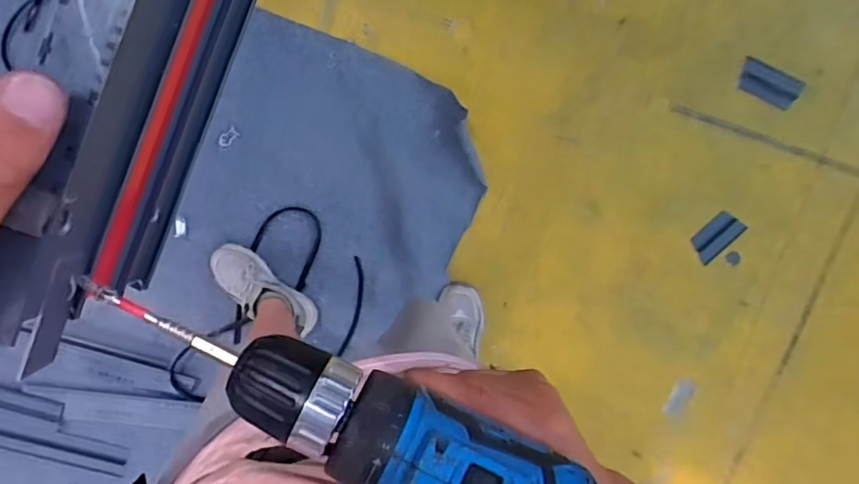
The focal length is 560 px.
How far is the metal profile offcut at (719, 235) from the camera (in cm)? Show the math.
Opposite edges: (699, 261), (742, 222)
Real size: about 13.1 cm
Size in pixels = sqrt((742 - 699)^2 + (261 - 222)^2) = 58 px
Depth = focal length * real size / size in pixels = 560 * 13.1 / 58 = 126.5 cm
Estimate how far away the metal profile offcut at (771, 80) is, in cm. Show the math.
Opposite edges: (741, 70), (798, 98)
Real size: about 13.8 cm
Size in pixels = sqrt((798 - 741)^2 + (98 - 70)^2) = 64 px
Depth = focal length * real size / size in pixels = 560 * 13.8 / 64 = 120.8 cm
